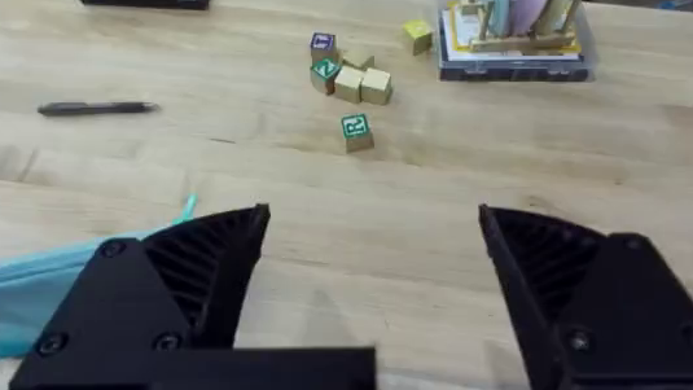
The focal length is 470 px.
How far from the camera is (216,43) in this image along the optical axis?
0.648m

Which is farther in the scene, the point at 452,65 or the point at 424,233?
the point at 452,65

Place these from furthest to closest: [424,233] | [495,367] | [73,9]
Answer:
[73,9], [424,233], [495,367]

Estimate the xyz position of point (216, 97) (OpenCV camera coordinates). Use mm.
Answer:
(-163, -123, 602)

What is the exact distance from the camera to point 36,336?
447 millimetres

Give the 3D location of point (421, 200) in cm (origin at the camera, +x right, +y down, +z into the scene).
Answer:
(8.3, 0.6, 52.0)

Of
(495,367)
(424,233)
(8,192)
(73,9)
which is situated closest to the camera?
(495,367)

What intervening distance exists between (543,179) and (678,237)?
0.481ft

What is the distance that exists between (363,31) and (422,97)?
0.463 feet

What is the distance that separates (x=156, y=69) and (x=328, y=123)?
0.248 m

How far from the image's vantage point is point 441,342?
1.473 ft

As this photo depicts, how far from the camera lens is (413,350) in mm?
447

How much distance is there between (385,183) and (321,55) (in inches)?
7.64

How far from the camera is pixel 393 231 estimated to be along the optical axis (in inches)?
19.85

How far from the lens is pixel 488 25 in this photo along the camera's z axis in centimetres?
56.2

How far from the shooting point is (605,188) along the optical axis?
20.25 inches

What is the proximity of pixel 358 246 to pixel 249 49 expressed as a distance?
0.322m

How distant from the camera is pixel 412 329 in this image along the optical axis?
45.6cm

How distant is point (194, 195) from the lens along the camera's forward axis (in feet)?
1.761

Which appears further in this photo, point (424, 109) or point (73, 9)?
point (73, 9)

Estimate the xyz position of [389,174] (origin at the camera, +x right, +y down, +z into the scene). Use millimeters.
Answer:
(49, -24, 537)

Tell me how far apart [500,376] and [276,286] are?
8.97 inches

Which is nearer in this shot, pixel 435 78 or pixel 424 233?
pixel 424 233
